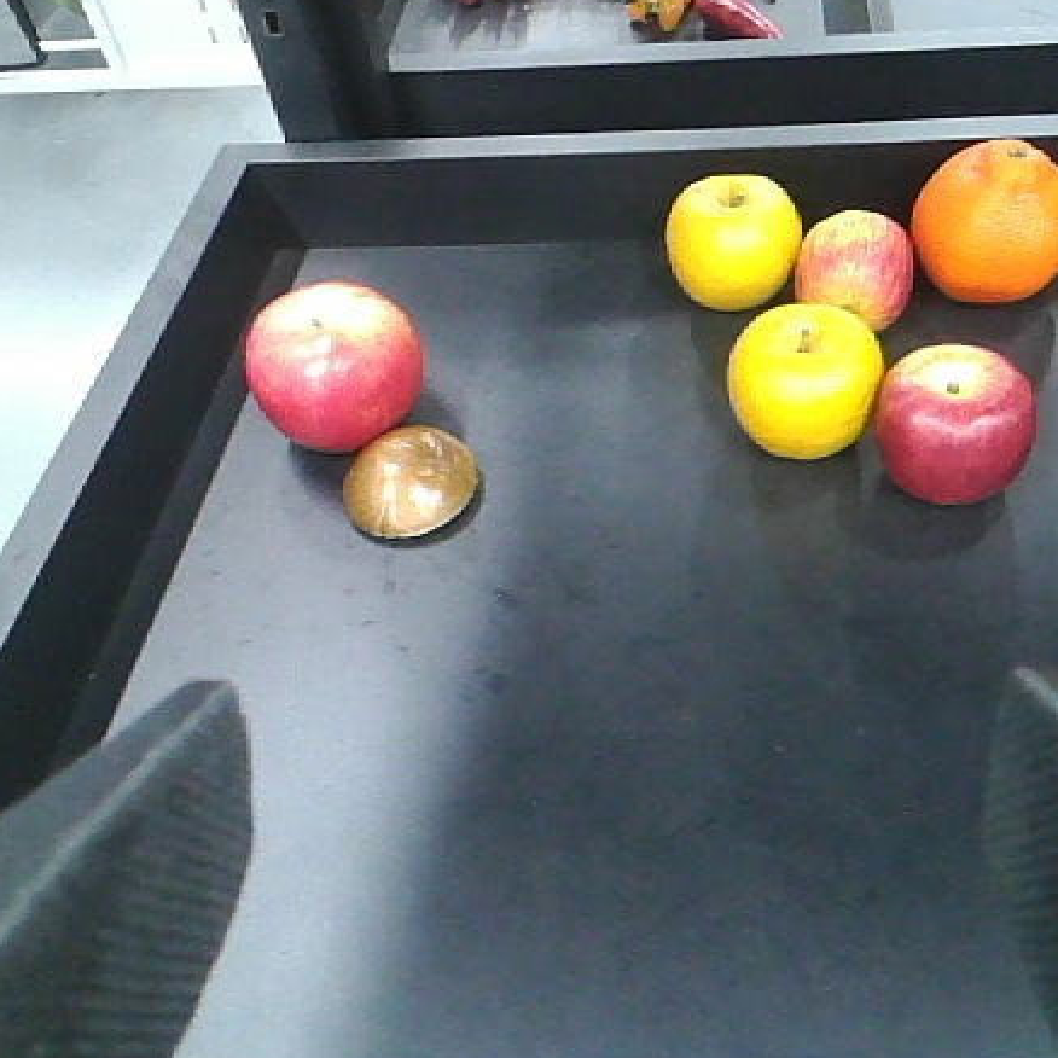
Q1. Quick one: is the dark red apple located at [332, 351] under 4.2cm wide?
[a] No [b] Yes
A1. a

